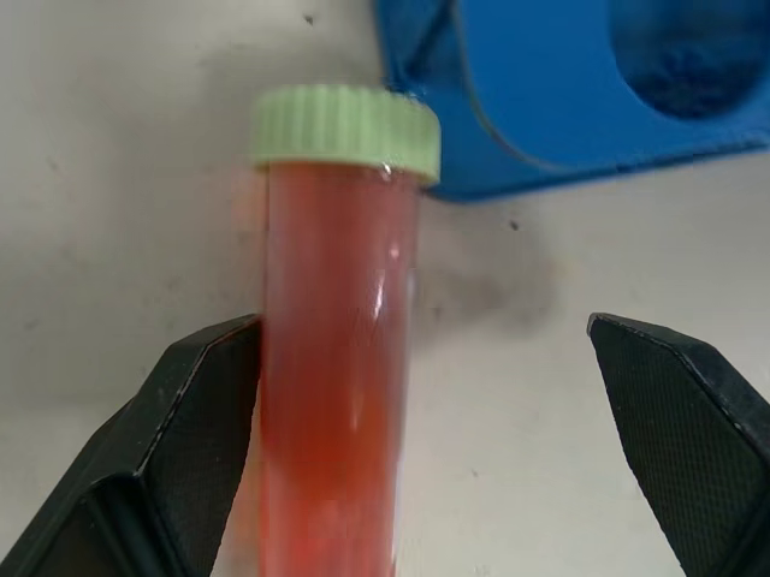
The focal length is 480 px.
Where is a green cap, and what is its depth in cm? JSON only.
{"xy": [349, 125], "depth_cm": 7.9}
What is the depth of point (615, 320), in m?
0.092
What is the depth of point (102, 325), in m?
0.103
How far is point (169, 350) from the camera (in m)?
0.076
